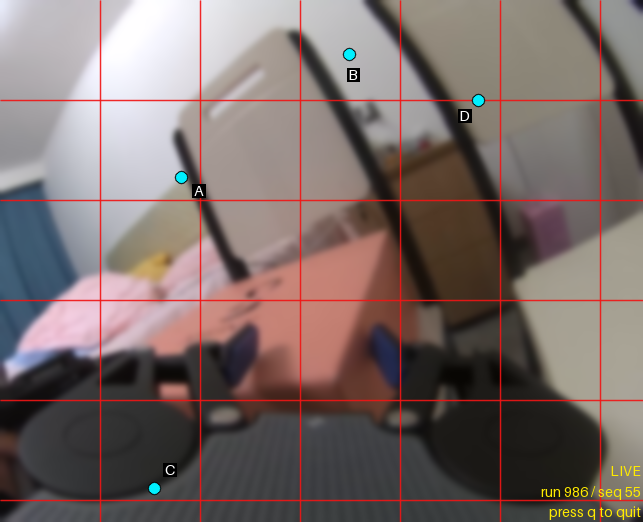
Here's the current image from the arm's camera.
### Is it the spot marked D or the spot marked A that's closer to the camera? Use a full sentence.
Between the spot marked D and the spot marked A, the lens is nearest to the spot marked D.

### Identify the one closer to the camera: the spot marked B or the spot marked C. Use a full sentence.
Checking the spot marked B against the spot marked C, the one with less depth is the spot marked C.

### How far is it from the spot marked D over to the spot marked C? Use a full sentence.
distance from the spot marked D to the spot marked C is roughly 0.452 meters

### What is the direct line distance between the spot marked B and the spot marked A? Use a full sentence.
Measured point to point, the spot marked B and the spot marked A are 1.104 meters apart.

